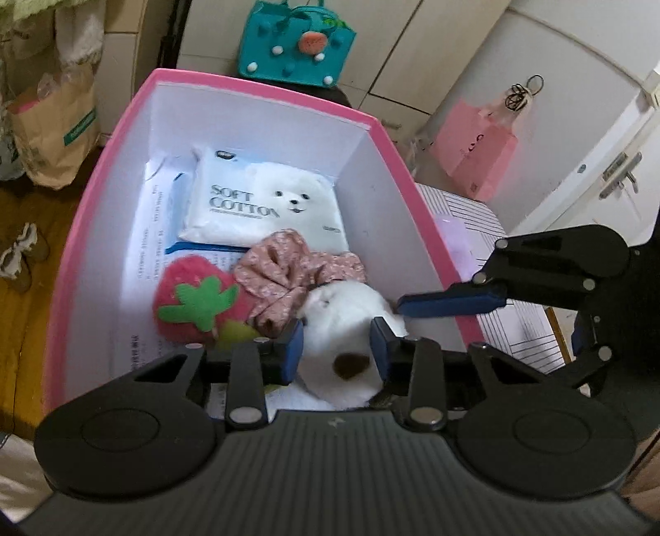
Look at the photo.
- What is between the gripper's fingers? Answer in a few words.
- a white plush toy
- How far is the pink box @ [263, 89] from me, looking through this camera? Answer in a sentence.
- Looking through the camera, the pink box @ [263, 89] is about 223 millimeters away.
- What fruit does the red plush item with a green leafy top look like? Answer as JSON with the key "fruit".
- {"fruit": "strawberry"}
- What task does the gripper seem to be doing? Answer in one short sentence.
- It is picking up a plush toy from a box or placing it there.
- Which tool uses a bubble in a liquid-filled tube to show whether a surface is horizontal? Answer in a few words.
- a spirit level
